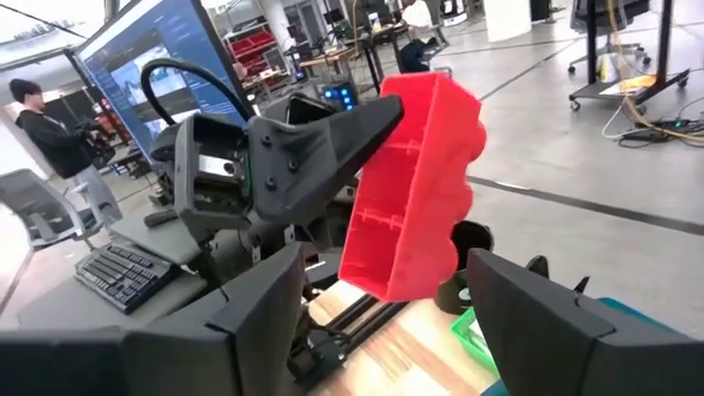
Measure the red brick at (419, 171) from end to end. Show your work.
True span ≈ 9.6 cm
Edges: (390, 300), (442, 72)
Span in pixels = √((442 - 390)² + (300 - 72)²) = 234 px
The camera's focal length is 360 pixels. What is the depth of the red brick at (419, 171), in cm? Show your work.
Distance from the camera = focal length × true span / span in pixels = 360 × 9.6 / 234 = 14.8 cm
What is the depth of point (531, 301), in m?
0.073
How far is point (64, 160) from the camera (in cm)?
338.1
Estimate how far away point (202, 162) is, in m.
0.168
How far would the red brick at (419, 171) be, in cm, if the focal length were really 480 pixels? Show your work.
Distance from the camera = focal length × true span / span in pixels = 480 × 9.6 / 234 = 19.7 cm
